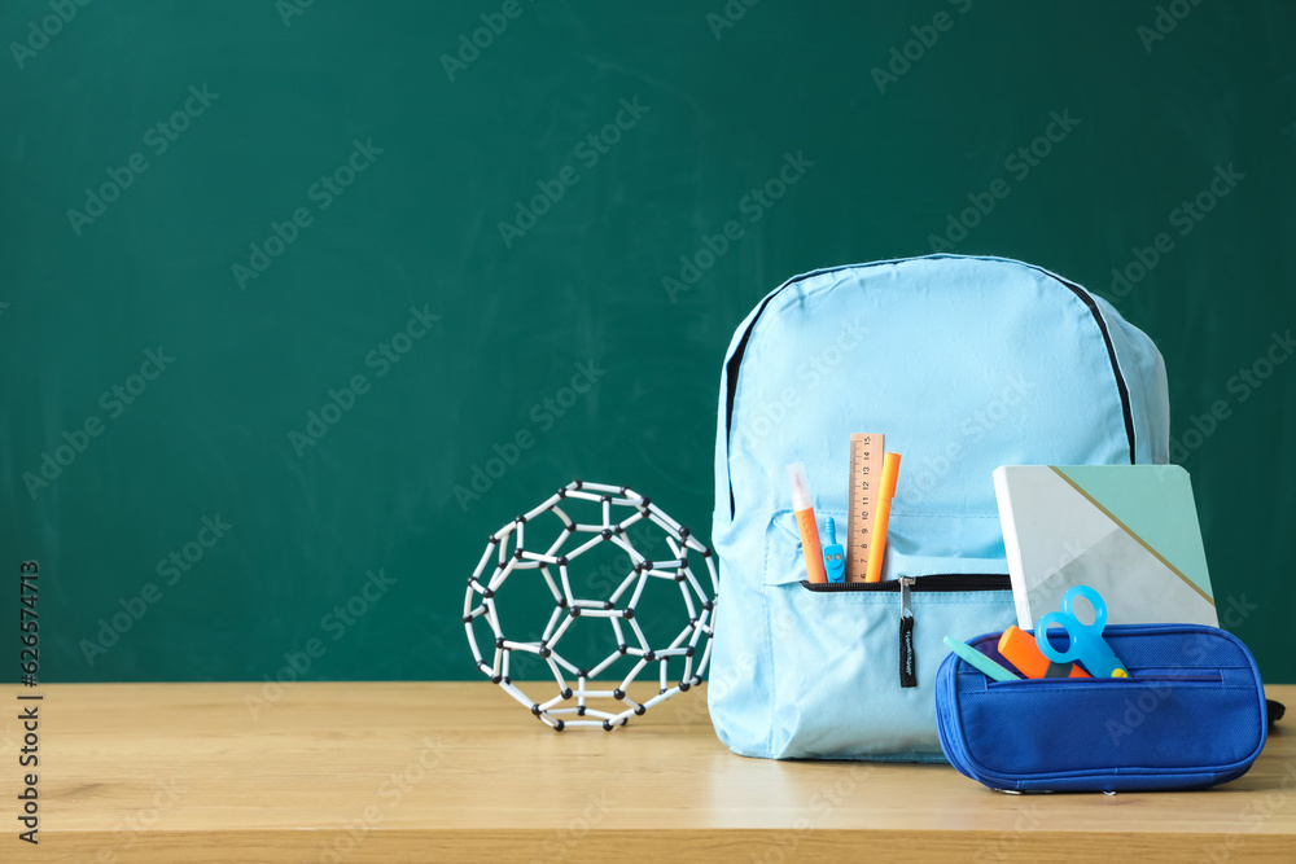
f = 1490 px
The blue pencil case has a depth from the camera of 94.1 centimeters.
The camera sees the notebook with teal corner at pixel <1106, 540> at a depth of 99.5 centimeters.
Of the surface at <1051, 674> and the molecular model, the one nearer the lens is the surface at <1051, 674>.
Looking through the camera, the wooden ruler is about 103.9 centimeters away.
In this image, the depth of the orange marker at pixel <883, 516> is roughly 102.6 centimeters.
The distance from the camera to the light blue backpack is 106.0 centimeters.
